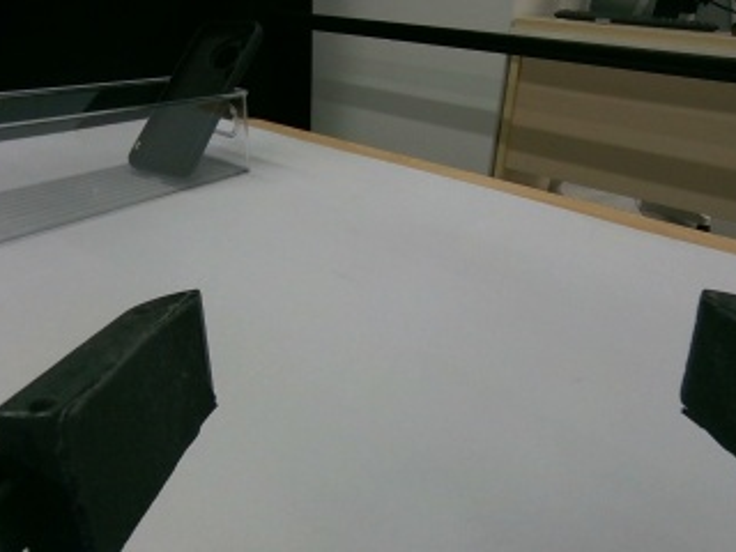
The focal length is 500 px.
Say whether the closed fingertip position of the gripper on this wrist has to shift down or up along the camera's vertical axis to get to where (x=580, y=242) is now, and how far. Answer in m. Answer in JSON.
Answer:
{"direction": "up", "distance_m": 0.032}

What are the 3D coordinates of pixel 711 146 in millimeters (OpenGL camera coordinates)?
(854, 323, -1180)

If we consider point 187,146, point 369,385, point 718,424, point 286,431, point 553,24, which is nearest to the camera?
point 718,424

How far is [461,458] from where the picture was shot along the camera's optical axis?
19.4cm

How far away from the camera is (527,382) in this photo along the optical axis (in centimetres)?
23.3

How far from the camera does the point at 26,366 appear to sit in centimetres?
24.0

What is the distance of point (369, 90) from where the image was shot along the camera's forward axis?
1693 millimetres

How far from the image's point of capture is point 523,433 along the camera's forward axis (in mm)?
206

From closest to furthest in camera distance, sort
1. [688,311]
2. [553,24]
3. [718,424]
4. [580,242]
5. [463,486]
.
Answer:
[718,424] → [463,486] → [688,311] → [580,242] → [553,24]

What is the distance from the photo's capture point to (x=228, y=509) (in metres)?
0.18

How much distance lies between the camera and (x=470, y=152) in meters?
1.56

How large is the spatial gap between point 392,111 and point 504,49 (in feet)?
2.05

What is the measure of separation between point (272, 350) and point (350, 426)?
0.208ft

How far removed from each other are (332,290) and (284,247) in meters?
0.07

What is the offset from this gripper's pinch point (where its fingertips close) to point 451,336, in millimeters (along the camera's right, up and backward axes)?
(28, -26, -152)

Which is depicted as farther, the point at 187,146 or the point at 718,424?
the point at 187,146

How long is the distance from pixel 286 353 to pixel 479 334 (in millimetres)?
102

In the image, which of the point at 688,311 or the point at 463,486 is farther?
the point at 688,311

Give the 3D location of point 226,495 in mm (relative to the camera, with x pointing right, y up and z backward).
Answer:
(-50, -78, -181)

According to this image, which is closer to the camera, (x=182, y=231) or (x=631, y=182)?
(x=182, y=231)

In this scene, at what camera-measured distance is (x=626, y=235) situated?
382mm

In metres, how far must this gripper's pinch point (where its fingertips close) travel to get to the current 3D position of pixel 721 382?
0.06

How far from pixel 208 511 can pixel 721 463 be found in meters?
0.20

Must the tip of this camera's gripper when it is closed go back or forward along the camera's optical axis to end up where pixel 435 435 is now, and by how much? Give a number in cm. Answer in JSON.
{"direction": "forward", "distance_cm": 9.3}

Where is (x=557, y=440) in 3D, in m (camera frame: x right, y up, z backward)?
(0.079, -0.068, -0.202)

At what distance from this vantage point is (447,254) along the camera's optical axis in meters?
0.35

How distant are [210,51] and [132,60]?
954 millimetres
